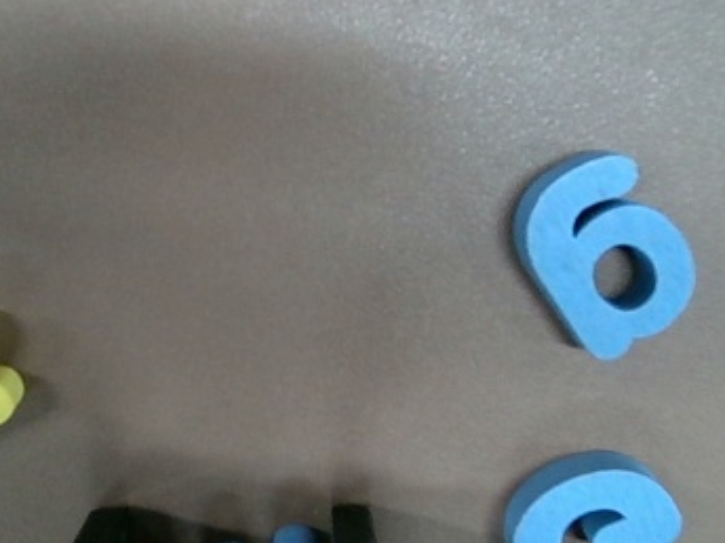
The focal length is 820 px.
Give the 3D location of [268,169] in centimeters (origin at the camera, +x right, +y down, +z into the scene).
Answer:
(-1.6, -1.7, 13.8)

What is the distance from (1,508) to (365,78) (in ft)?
0.339

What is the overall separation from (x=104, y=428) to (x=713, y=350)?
0.111 meters

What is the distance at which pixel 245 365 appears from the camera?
0.146m

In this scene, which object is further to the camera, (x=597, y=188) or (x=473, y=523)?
(x=473, y=523)

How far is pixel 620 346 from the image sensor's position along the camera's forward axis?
14.4 centimetres

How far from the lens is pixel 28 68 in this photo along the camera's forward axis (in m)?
0.130

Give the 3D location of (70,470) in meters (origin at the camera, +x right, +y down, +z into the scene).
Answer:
(-0.054, 0.037, 0.147)

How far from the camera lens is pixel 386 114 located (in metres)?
0.138

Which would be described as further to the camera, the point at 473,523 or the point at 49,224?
the point at 473,523

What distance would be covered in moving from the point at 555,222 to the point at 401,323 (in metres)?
0.031

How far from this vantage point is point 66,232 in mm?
137

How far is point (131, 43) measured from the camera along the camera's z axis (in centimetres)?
13.0

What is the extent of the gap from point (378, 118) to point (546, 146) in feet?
0.096

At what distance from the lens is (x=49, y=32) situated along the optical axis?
12.9 centimetres

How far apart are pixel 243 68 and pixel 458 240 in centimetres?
4.7

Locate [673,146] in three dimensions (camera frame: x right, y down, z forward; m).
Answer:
(0.052, -0.021, 0.144)

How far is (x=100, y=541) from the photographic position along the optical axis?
0.459ft

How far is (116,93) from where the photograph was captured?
132 mm

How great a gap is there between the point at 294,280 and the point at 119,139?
39 mm
